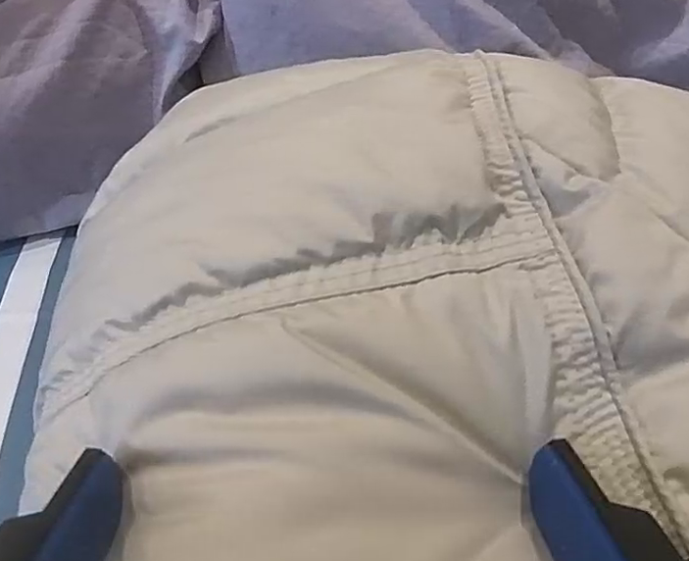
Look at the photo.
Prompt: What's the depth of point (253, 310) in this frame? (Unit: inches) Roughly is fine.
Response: 5

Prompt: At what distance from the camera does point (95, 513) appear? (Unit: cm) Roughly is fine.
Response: 9

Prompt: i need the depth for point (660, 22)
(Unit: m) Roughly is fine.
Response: 0.39

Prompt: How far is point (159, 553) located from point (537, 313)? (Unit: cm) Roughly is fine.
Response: 9

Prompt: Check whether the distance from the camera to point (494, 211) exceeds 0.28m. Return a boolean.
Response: False

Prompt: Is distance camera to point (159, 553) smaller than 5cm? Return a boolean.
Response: False

